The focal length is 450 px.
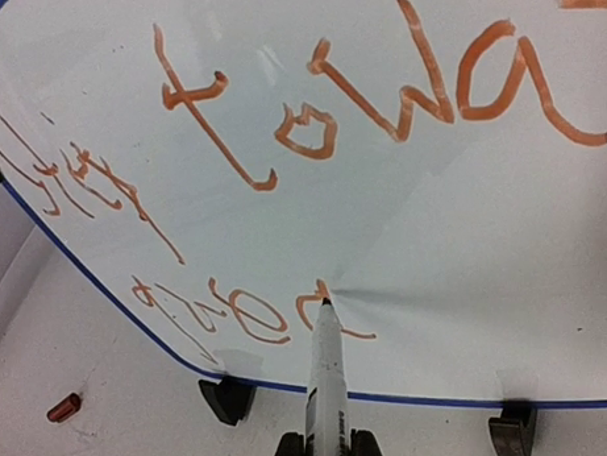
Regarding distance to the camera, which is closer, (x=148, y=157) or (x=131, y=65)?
(x=131, y=65)

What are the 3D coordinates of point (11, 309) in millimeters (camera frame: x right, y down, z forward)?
(-386, 106, 509)

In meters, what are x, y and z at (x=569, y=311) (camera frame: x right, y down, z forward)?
(0.076, 0.024, 0.113)

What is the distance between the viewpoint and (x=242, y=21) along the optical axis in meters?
0.084

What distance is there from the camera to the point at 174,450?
26.1 cm

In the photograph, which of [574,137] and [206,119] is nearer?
[574,137]

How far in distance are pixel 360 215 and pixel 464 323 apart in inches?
2.05

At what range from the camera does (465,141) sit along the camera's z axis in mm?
87

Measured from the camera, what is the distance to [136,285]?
196 millimetres

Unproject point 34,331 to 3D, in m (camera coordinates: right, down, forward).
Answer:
(-0.301, 0.115, 0.440)

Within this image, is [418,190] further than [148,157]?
No

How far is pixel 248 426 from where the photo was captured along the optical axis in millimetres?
244

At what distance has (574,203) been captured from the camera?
87 millimetres

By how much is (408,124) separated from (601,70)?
0.131 ft

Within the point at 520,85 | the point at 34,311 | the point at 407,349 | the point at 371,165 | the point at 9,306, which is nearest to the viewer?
the point at 520,85

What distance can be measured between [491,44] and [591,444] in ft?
0.562

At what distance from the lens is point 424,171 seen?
0.097m

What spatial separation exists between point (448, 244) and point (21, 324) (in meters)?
0.530

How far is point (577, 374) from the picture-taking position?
0.444 feet

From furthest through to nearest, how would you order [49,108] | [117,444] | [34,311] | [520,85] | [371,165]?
[34,311] → [117,444] → [49,108] → [371,165] → [520,85]

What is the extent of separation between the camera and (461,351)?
14.6 centimetres

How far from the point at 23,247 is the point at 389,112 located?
66.3cm

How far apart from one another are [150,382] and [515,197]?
290 millimetres
